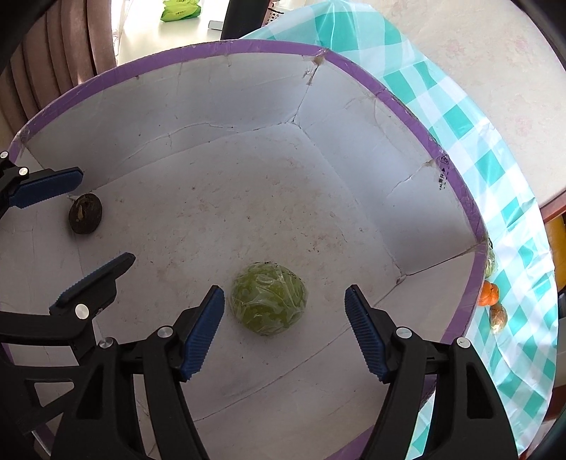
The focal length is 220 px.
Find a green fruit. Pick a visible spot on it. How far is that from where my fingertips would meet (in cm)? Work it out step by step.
Where the fingertips would meet: at (286, 294), depth ~ 12.9 cm
Green fruit: at (268, 297), depth ~ 14.4 cm
Ahead = object depth - fingertip depth = 14.4 - 12.9 = 1.5 cm
Right of the fingertips ~ -1.2 cm
Down from the fingertips ~ 0.6 cm
Distance = sqrt(ahead**2 + right**2 + down**2) = sqrt(1.5**2 + (-1.2)**2 + 0.6**2) = 2.0 cm
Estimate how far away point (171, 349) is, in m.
0.065
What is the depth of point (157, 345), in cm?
6.2
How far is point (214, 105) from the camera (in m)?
0.182
